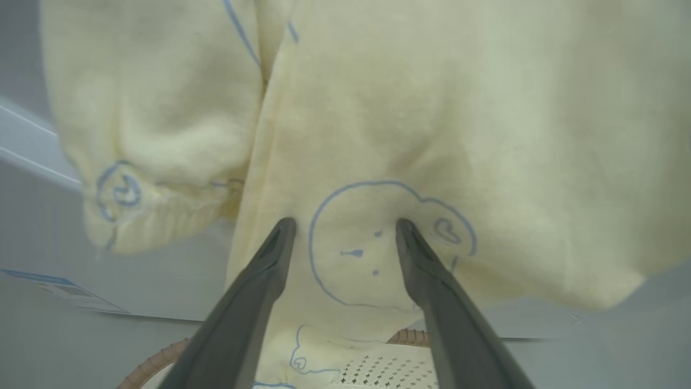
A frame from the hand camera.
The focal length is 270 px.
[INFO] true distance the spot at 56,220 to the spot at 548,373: 21 inches
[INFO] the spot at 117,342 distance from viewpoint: 12 inches
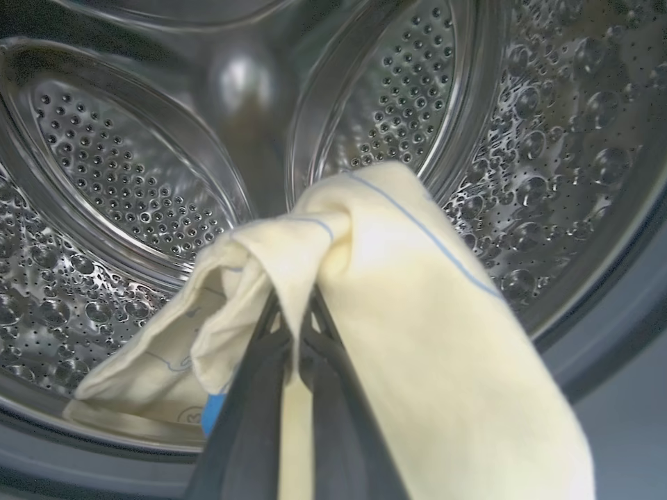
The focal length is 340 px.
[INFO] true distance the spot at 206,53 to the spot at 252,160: 4 inches
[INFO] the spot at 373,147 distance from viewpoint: 15 inches
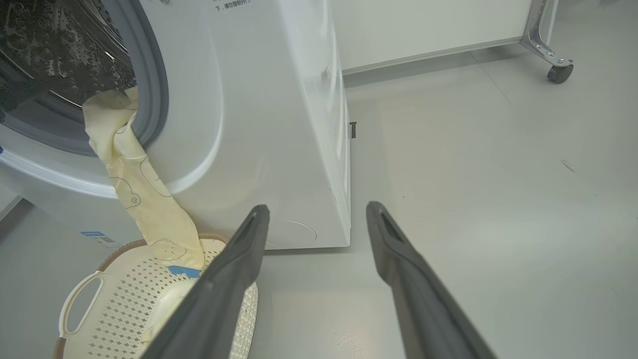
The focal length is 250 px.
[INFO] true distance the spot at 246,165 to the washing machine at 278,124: 3 inches
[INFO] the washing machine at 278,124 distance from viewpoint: 10 inches
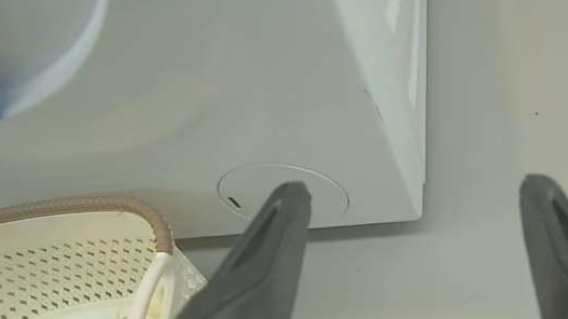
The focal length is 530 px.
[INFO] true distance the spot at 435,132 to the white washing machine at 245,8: 12 inches
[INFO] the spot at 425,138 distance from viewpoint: 20 inches
